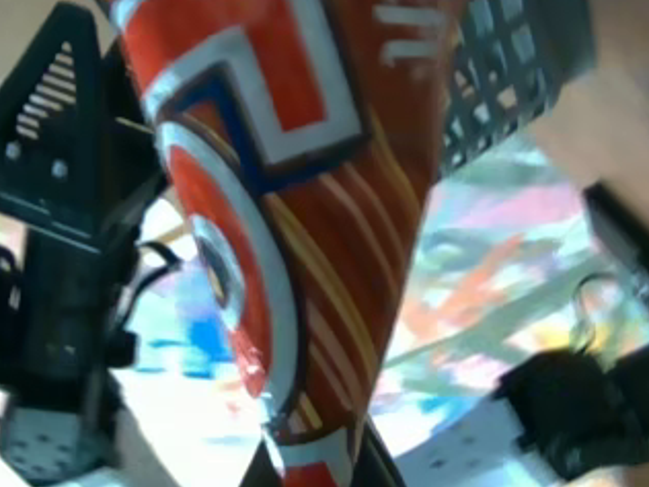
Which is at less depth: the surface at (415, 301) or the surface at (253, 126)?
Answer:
the surface at (253, 126)
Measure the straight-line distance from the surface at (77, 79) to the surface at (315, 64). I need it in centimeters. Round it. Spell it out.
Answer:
twenty-two centimetres
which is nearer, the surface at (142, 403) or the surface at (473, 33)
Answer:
the surface at (473, 33)
